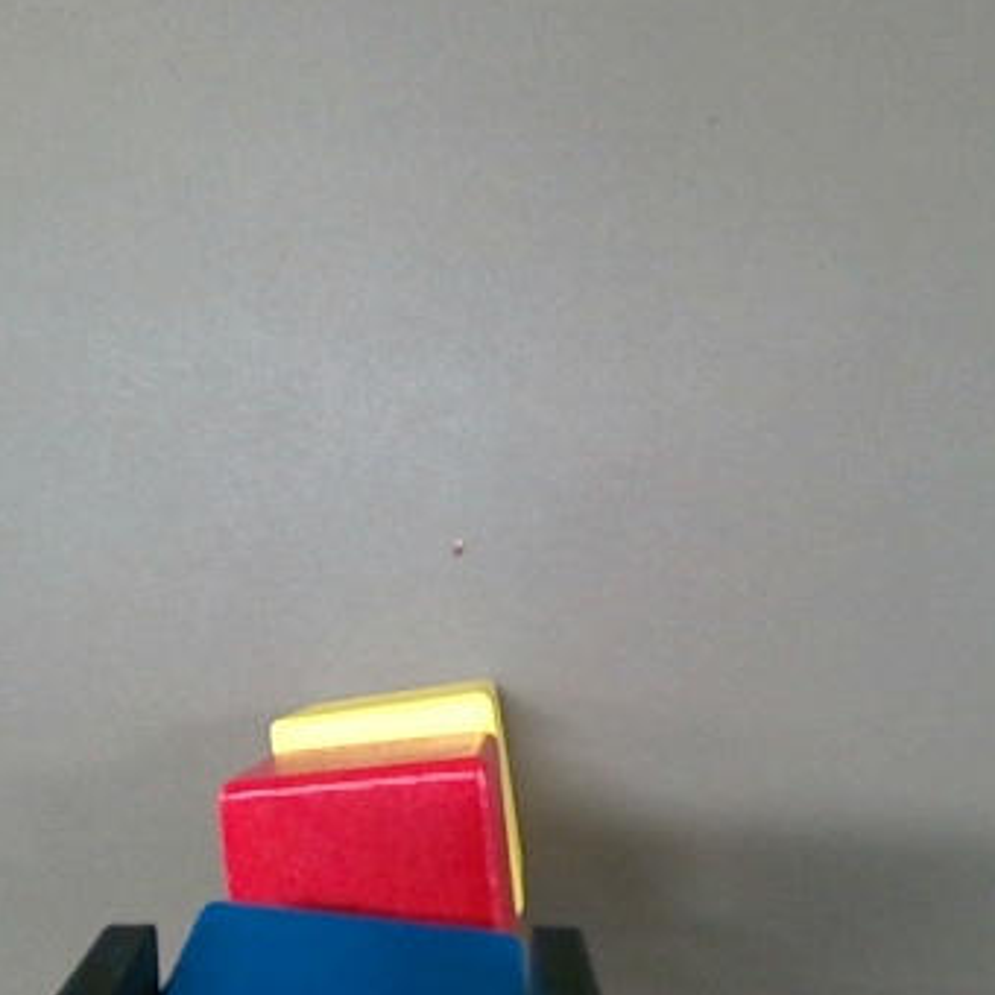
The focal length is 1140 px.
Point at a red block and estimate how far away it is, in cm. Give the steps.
Position in the image: (367, 829)
Opposite edges: (223, 853), (503, 830)
Span in the image = √((503 - 223)² + (853 - 830)²) = 281 px
Real span ≈ 5.0 cm
Distance from the camera = focal length × real span / span in the image = 1140 × 5.0 / 281 = 20.3 cm
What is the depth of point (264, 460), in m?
0.307
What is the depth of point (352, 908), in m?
0.197
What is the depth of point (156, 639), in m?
0.308
